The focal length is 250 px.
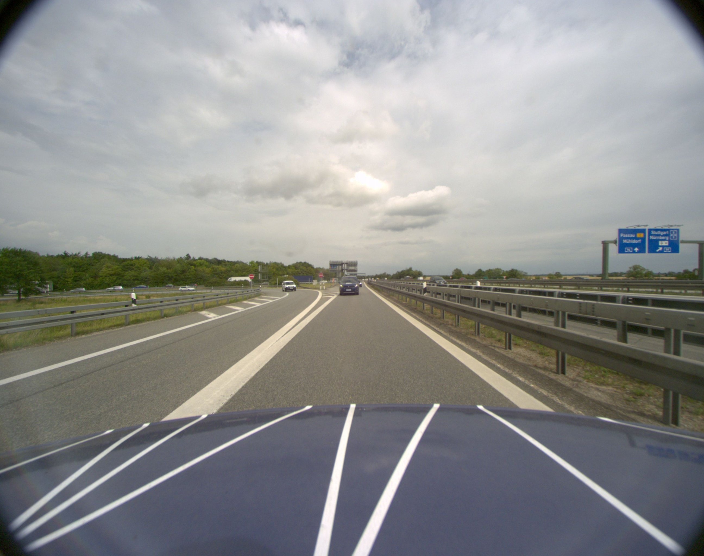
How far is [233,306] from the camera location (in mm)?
17837

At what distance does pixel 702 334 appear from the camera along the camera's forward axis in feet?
21.1

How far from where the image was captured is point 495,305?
5315 millimetres

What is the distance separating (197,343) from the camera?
275 inches

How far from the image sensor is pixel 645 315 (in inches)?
156

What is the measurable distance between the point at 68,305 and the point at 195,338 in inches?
2696

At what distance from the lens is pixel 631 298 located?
574 inches

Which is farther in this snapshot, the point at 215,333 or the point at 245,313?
the point at 245,313

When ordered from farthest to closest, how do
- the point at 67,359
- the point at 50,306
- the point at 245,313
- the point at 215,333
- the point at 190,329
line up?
the point at 50,306 > the point at 245,313 > the point at 190,329 > the point at 215,333 > the point at 67,359

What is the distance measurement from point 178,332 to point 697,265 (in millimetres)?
68974

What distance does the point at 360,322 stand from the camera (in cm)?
918

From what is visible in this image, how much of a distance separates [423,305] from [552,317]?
8286mm

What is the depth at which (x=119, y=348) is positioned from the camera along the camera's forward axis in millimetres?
6624

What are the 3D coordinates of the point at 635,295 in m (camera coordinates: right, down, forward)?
(18.60, 0.99, 16.32)

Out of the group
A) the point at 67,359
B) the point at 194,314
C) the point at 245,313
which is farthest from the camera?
the point at 194,314

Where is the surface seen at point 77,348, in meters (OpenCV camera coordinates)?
(-7.62, 1.86, 6.82)

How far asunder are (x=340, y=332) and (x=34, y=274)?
87.9 meters

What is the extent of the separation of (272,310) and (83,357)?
8.17 metres

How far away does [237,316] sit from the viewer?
12231mm

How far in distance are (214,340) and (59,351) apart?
3.78m

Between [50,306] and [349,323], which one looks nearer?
[349,323]

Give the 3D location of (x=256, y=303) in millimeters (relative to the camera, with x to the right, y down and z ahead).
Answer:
(-7710, 1770, 19621)

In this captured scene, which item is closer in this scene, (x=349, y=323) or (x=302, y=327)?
(x=302, y=327)
